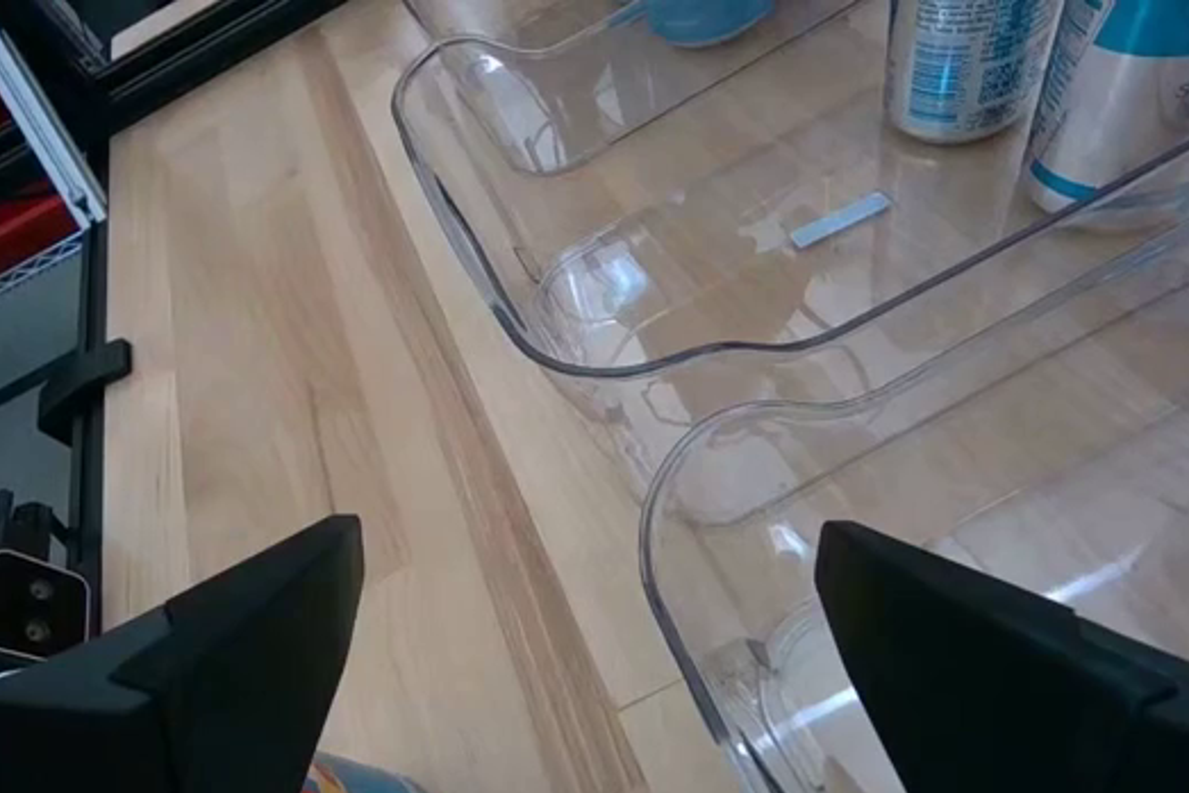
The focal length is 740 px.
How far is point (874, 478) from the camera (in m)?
0.231
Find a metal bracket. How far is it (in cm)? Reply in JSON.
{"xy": [98, 366], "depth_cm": 39.0}
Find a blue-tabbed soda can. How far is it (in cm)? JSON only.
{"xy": [1144, 87], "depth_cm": 20.3}
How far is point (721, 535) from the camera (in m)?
0.237
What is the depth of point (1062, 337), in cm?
23.5
